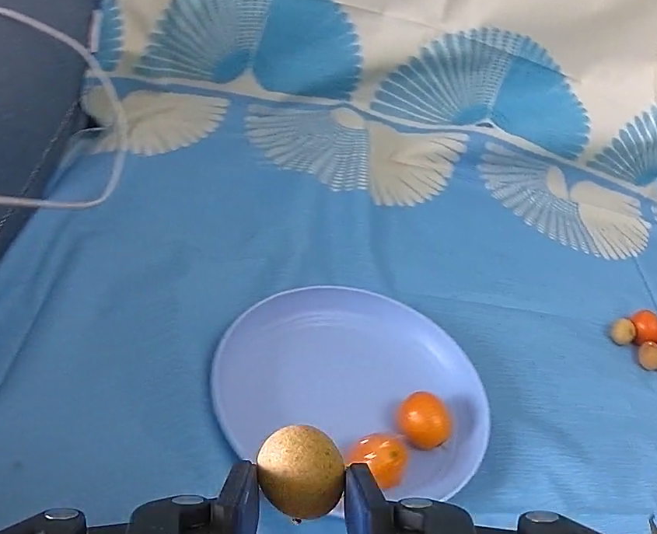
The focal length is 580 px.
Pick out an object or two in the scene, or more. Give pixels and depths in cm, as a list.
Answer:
- pale blue plate [320,352]: 42.0 cm
- blue patterned sheet [592,438]: 41.9 cm

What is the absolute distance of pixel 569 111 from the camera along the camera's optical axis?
0.656 meters

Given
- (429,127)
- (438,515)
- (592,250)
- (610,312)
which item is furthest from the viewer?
(429,127)

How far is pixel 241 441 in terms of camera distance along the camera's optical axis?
336 mm

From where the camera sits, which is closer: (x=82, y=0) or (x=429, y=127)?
(x=82, y=0)

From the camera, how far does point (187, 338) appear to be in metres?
0.406

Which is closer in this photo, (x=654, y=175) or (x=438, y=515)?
(x=438, y=515)

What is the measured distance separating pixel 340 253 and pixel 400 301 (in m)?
0.069

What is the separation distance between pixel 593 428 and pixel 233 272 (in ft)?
1.060

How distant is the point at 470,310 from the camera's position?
501 millimetres

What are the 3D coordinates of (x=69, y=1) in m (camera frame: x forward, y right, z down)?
(0.533, -0.272, -0.294)

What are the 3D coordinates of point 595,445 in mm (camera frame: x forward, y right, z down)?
(415, 217, 137)

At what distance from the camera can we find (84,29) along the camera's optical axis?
54.8 cm

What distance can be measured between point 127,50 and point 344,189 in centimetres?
29.0

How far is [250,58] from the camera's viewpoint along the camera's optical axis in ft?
2.098

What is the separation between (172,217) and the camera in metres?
0.504

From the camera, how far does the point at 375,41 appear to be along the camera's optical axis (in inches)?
25.02

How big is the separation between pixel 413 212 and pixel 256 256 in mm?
184
